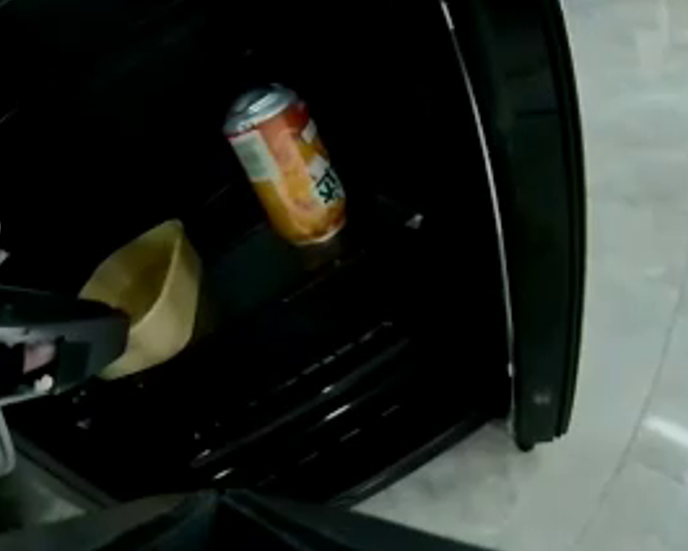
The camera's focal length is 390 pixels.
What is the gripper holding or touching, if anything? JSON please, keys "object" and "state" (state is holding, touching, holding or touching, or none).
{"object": "pale yellow cup-like container", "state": "holding or touching"}
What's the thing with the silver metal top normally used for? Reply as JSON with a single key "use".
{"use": "holding a drink"}
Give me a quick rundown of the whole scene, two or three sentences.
The camera looks into a dark black compartment with an open door or side panel on the right. An orange drink can and a pale yellow cup-like container are inside, with a dark gripper finger at the left next to the container. A light grey, shiny floor shows outside on the right.
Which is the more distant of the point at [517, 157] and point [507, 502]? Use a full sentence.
Measured from the camera, the farther of the point at [517, 157] and point [507, 502] is point [507, 502].
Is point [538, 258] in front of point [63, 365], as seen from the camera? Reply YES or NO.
NO
